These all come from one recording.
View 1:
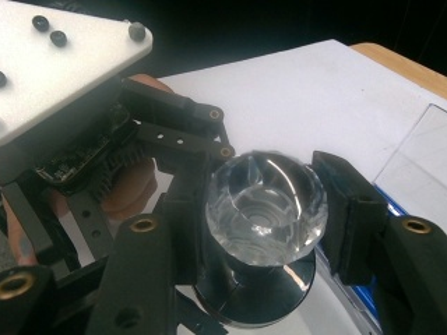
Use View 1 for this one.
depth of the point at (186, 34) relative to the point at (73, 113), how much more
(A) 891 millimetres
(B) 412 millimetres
A
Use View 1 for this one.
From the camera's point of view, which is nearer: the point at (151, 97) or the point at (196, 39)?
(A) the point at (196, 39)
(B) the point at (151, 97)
B
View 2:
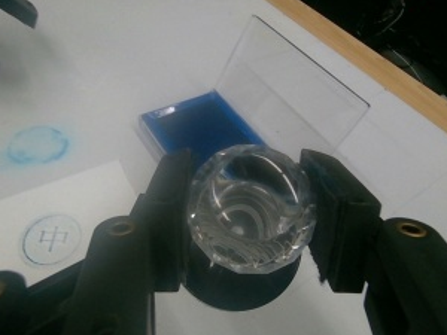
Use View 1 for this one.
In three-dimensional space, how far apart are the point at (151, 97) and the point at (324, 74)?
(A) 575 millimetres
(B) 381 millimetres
B
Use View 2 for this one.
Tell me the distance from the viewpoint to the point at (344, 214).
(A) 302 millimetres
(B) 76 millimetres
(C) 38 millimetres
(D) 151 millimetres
B
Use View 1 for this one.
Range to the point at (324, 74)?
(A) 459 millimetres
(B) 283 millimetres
A
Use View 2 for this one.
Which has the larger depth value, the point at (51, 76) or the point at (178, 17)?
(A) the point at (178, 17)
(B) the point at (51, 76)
A
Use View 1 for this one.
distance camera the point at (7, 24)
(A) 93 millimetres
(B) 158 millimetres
A
